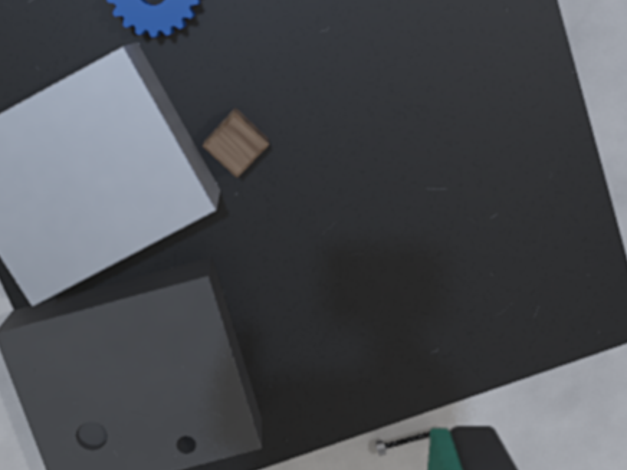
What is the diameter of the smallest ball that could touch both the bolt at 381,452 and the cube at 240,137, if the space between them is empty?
Around 176 mm
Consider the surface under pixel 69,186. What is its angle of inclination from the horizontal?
Around 0 degrees
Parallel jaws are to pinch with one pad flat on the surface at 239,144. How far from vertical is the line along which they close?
Around 0 degrees
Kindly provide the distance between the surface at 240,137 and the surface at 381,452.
Around 200 mm
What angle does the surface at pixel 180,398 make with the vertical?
Around 90 degrees
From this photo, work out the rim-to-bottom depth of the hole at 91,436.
Around 6 mm
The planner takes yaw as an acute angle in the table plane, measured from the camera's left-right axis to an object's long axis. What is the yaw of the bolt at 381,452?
Around 16 degrees
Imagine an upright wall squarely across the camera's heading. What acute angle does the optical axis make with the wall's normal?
Around 75 degrees
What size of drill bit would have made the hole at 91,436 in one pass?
Around 17 mm
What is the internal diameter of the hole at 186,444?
Around 11 mm
